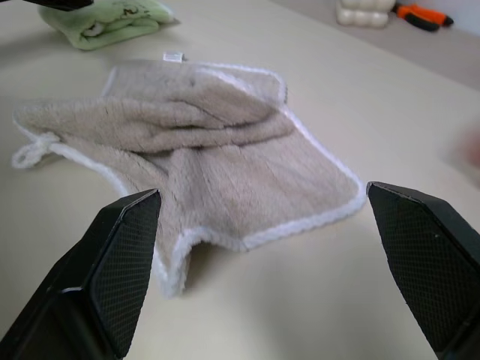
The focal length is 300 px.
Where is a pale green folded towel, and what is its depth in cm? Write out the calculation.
Position in the image: (112, 19)
Endpoints: (55, 29), (173, 16)
Apparent span = √((173 - 55)² + (29 - 16)²) = 119 px
True span ≈ 16.6 cm
Distance = focal length × true span / apparent span = 300 × 16.6 / 119 = 41.8 cm
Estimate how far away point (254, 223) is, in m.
0.214
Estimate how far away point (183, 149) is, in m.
0.250
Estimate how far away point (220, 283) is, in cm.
18.5
